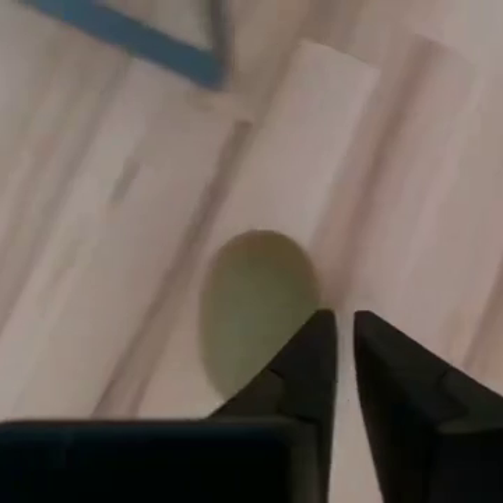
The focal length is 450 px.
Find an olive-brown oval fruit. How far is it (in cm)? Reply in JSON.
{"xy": [253, 315], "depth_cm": 20.7}
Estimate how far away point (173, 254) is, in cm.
20.7
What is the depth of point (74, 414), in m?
0.200
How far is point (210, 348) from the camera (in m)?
0.206
